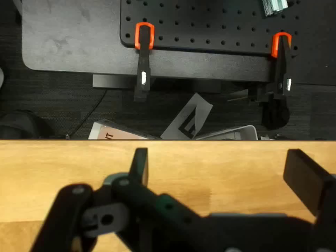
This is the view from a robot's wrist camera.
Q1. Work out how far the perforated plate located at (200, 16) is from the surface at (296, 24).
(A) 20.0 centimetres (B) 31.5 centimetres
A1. A

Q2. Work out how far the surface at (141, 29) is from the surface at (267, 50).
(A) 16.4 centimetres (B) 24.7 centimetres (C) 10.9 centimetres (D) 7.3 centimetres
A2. B

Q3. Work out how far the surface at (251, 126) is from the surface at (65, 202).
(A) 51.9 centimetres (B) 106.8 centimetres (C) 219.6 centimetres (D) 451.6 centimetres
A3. B

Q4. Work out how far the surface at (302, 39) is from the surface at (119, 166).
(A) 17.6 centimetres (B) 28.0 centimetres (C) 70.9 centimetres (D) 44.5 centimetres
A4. D

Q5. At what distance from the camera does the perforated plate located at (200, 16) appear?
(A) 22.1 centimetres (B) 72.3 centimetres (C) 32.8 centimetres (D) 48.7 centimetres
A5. D

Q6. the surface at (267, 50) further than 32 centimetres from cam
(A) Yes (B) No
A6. A

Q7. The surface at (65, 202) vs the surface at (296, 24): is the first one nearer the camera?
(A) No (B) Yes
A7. B

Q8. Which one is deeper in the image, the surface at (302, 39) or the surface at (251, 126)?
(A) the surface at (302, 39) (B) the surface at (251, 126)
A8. B

